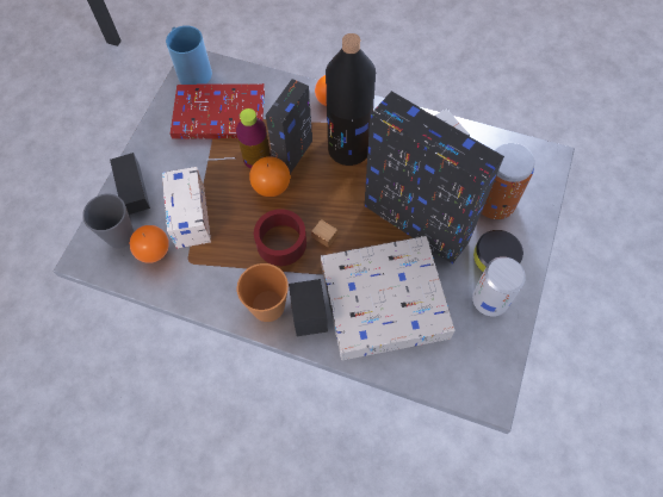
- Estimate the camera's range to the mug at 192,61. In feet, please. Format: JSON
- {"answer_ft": 4.4}
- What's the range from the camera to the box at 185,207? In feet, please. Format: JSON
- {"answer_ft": 3.9}
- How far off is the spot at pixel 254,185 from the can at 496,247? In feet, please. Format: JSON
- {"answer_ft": 1.5}
